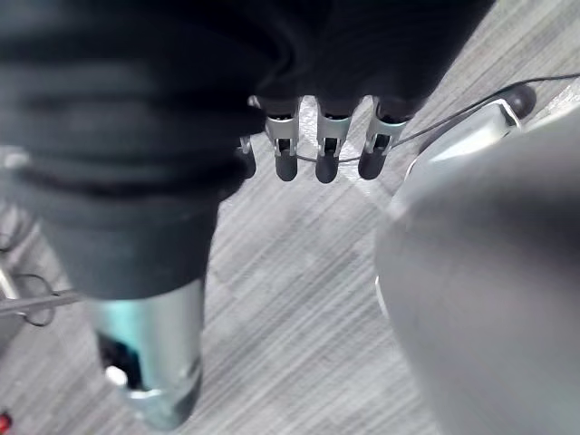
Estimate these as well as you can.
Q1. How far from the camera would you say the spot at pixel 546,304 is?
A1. About 11.0 centimeters.

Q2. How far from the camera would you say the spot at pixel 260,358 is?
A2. About 62.6 centimeters.

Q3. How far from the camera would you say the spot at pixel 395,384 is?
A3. About 54.8 centimeters.

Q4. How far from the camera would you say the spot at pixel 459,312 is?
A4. About 15.2 centimeters.

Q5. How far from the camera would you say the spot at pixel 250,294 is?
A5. About 63.1 centimeters.

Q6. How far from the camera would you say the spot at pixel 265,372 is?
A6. About 62.2 centimeters.

